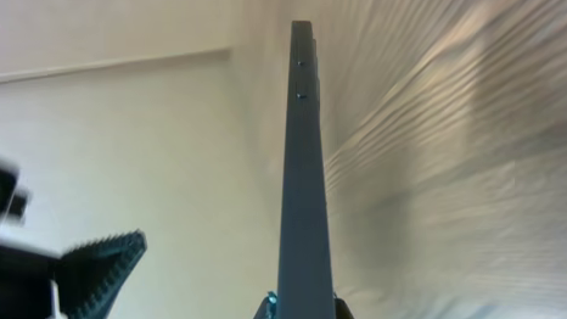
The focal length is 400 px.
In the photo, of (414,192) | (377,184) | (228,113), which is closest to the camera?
(414,192)

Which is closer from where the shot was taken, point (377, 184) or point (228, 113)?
point (377, 184)

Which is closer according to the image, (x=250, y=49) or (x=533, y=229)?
(x=533, y=229)

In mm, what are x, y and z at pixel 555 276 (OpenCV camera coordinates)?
(140, 60, 189)

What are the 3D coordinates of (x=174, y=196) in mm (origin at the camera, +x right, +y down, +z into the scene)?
(-236, 82, 888)

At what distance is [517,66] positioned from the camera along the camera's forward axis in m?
0.18

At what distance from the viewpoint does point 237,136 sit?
94.8cm

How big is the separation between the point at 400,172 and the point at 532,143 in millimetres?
133

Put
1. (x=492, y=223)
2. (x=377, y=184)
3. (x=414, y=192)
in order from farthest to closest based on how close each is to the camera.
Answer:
(x=377, y=184) → (x=414, y=192) → (x=492, y=223)

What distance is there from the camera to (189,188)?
0.90m

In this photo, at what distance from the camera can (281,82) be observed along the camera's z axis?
570 mm

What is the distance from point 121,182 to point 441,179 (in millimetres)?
768

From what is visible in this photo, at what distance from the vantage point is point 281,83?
22.44 inches

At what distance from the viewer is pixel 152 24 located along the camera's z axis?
2.517ft

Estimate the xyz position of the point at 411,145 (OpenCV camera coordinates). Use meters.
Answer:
(0.096, -0.010, 0.288)

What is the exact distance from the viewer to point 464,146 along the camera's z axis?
23.3 cm

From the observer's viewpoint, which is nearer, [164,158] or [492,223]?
[492,223]

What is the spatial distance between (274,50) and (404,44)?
0.32 metres

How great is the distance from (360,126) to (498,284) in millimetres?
180

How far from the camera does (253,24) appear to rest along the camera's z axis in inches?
24.99

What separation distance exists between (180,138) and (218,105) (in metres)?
0.12

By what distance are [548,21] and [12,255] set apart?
1.110ft

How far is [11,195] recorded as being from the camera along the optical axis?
297 millimetres
